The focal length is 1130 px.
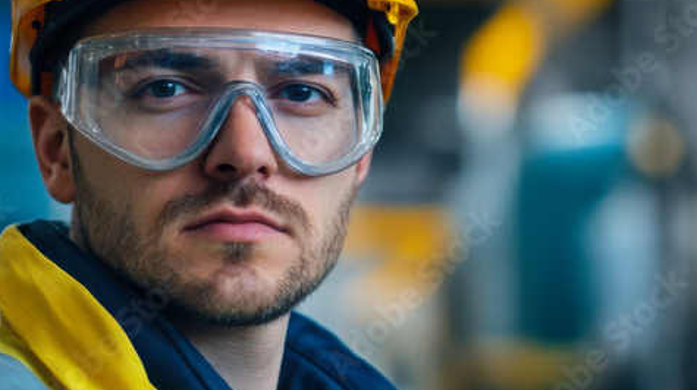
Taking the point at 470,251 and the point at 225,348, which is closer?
the point at 225,348

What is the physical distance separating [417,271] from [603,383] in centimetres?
286

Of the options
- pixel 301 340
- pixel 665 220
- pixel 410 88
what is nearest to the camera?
pixel 301 340

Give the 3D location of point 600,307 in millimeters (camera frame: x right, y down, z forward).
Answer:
(1089, 490, 4982)

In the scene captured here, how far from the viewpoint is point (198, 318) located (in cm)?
140

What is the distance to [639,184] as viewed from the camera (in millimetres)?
5023

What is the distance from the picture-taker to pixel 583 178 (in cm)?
503

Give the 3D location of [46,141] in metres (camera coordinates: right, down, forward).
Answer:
(-0.43, -0.08, 1.60)

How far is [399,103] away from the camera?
483 inches

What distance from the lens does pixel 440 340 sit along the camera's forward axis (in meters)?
5.71

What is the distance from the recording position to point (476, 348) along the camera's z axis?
17.8 ft

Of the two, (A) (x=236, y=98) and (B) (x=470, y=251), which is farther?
(B) (x=470, y=251)

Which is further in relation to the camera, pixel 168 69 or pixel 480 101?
pixel 480 101

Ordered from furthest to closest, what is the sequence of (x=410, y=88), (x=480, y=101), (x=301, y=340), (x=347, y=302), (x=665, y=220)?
(x=410, y=88)
(x=347, y=302)
(x=480, y=101)
(x=665, y=220)
(x=301, y=340)

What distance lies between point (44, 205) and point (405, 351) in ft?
17.1

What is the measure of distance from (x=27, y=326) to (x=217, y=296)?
9.2 inches

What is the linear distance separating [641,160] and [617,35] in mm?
1229

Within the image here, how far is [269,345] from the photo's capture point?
5.00ft

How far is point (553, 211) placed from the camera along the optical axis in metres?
5.10

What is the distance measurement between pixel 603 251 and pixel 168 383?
3.93 m

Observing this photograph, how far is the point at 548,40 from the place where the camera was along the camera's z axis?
5.88 metres

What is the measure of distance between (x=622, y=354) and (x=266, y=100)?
3.93 m

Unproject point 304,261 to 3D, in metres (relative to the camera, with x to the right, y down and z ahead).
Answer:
(-0.06, 0.09, 1.45)
